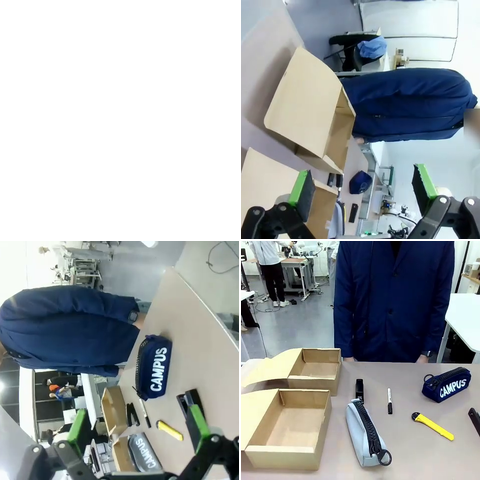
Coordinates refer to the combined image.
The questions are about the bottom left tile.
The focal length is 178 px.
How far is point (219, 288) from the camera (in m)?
1.147
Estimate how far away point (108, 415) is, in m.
1.102
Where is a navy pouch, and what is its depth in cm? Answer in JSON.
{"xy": [154, 368], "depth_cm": 55.5}
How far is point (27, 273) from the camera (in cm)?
375.7
